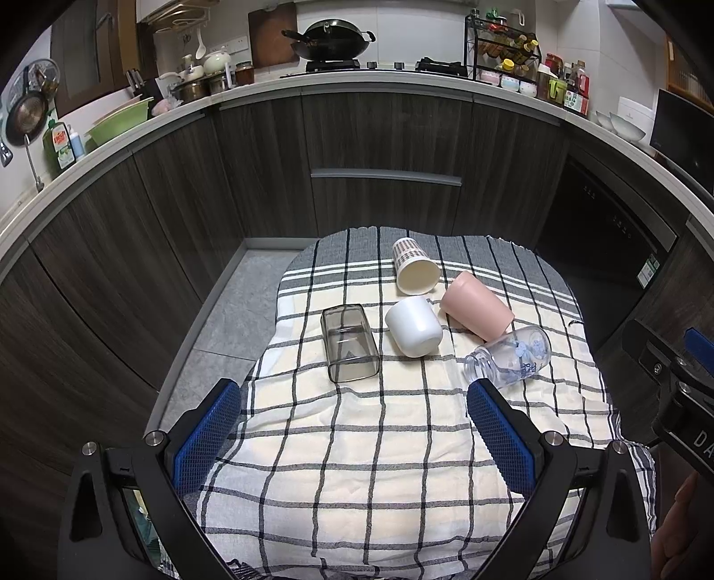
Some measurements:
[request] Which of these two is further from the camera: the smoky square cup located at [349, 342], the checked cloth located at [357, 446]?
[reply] smoky square cup
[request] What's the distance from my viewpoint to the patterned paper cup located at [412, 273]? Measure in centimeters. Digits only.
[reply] 43.0
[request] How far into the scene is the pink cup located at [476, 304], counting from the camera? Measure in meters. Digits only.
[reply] 0.367
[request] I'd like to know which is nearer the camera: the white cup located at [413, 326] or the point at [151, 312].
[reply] white cup located at [413, 326]
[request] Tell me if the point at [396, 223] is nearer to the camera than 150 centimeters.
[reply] yes
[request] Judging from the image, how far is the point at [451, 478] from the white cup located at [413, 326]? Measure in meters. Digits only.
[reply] 0.200
